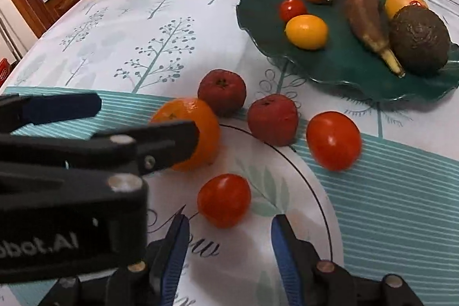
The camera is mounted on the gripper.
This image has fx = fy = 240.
With respect to the small tomato located at [224, 200], the larger tomato located at [333, 140] is positioned to the right in the frame.
To reach the green dish located at [346, 65], the small tomato located at [224, 200] would have to move horizontally in the image, toward the right.
Along the image's vertical axis, the green dish located at [346, 65] is displaced from the small tomato located at [224, 200] in this direction: up.
In this shot, the vertical image direction of the green dish located at [346, 65] with respect to the larger tomato located at [333, 140] is up.
